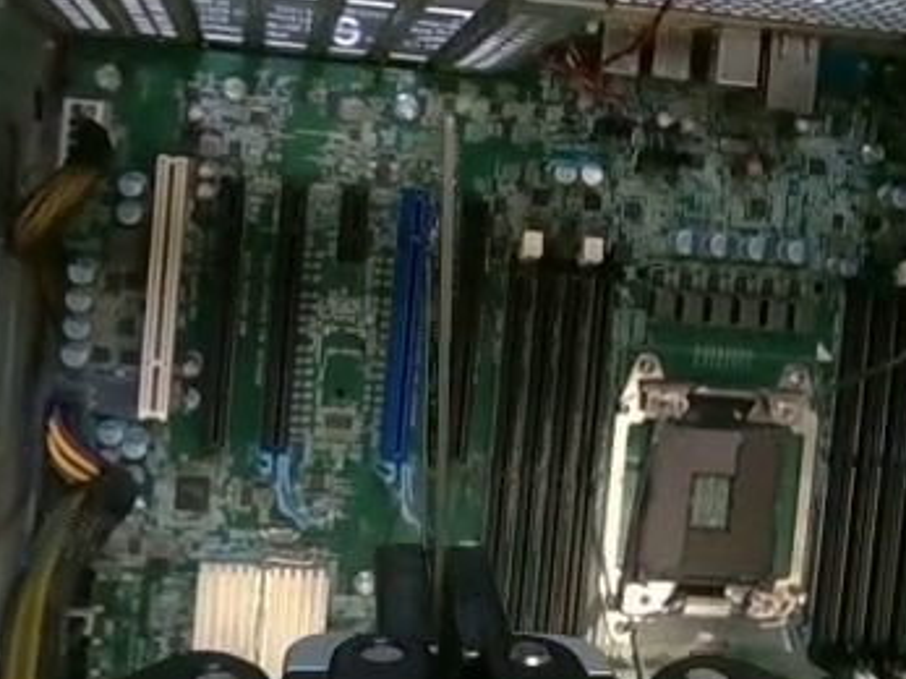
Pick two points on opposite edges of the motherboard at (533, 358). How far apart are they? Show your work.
Actual size: about 27.1 cm
Edges: (61, 363), (836, 356)
Size in the image = sqrt((836 - 61)^2 + (363 - 356)^2) = 775 px
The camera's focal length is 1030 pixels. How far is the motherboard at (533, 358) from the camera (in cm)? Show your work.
Depth = focal length * actual size / size in the image = 1030 * 27.1 / 775 = 36.0 cm
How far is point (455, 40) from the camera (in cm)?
29.7
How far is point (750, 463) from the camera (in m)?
0.366
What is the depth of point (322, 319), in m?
0.349
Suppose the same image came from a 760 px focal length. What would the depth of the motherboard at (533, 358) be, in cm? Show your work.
Depth = focal length * actual size / size in the image = 760 * 27.1 / 775 = 26.6 cm
